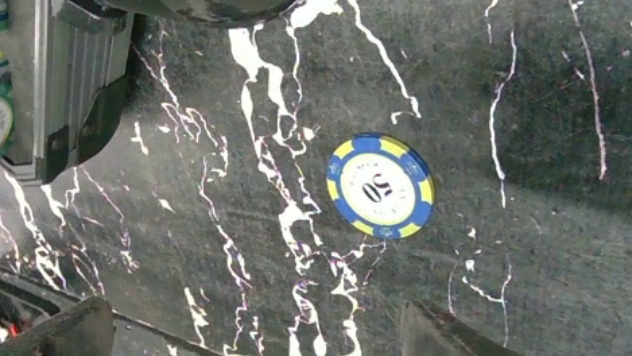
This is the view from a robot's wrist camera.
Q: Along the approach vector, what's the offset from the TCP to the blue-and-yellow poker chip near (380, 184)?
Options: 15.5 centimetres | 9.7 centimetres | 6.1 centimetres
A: 6.1 centimetres
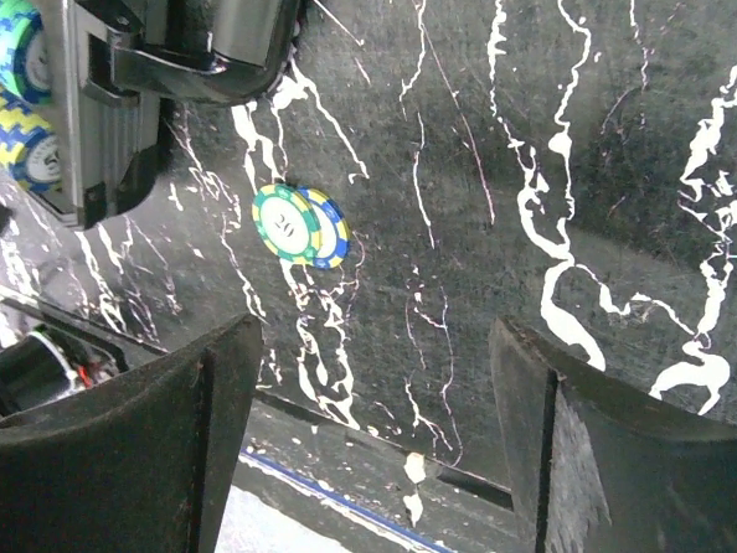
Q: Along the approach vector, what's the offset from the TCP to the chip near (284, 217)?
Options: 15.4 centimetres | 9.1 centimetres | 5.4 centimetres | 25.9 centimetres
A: 9.1 centimetres
